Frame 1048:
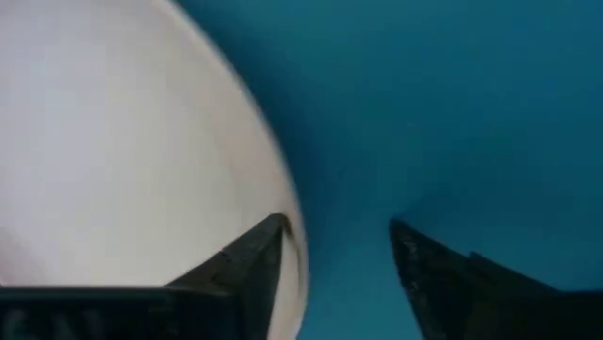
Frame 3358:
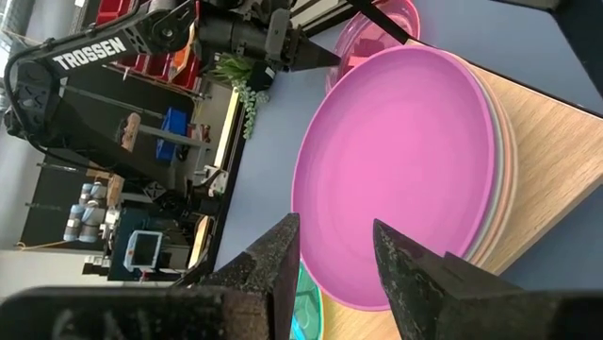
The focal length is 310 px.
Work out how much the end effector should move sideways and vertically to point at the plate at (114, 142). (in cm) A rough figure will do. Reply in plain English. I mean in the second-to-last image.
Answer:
Before approaching the plate at (114, 142), the arm must first move 8 centimetres left and 2 centimetres up.
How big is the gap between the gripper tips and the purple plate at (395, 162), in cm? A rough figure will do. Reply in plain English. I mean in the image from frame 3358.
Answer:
The purple plate at (395, 162) sits 15 centimetres from the gripper's fingertips.
